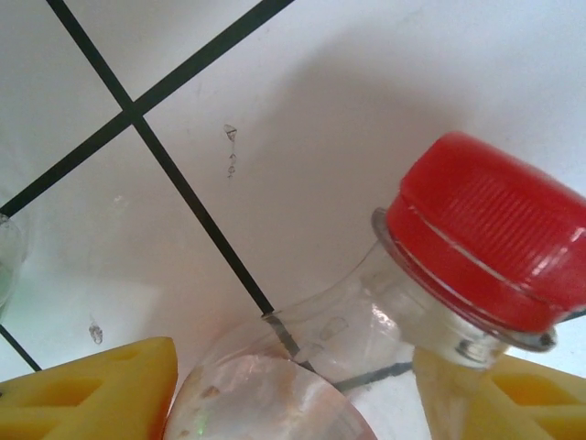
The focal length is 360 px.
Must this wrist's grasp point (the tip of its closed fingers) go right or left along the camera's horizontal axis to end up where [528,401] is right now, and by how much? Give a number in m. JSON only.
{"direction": "right", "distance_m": 0.047}

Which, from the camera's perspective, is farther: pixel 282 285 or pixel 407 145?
pixel 282 285

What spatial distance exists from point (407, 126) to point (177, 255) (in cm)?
7.3

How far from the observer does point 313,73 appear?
0.082 metres

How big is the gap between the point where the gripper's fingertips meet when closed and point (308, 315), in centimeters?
1.1

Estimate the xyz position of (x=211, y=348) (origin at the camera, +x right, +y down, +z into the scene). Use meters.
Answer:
(-0.026, 0.041, 0.118)

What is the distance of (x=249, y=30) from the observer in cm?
8.1

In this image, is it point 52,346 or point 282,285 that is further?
point 52,346

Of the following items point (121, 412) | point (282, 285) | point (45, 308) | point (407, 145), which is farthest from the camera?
point (45, 308)

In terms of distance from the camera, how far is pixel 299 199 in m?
0.094

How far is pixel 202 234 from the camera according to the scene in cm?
10.3

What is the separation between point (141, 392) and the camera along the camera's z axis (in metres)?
0.071

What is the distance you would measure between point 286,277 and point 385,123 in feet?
0.161

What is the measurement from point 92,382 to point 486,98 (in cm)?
10.0

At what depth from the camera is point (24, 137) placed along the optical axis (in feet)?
0.336

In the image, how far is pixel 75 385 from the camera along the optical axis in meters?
0.070

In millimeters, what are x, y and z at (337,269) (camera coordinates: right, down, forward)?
(13, 13, 99)

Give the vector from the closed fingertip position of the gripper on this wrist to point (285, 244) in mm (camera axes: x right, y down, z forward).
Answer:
(-3, -28, 6)

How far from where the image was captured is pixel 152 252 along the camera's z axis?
0.358 ft

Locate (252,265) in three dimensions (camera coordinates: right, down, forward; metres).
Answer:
(-0.011, 0.012, 0.104)

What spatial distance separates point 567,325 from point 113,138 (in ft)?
0.425

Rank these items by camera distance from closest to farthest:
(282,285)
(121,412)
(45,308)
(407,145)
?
(121,412) < (407,145) < (282,285) < (45,308)

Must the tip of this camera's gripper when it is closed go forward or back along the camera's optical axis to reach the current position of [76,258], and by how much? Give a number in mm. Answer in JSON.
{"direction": "forward", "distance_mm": 22}

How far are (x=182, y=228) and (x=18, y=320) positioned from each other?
0.269 ft

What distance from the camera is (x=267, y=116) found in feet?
0.288

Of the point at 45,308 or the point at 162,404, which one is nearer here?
the point at 162,404

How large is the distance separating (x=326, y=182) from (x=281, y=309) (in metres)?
0.041
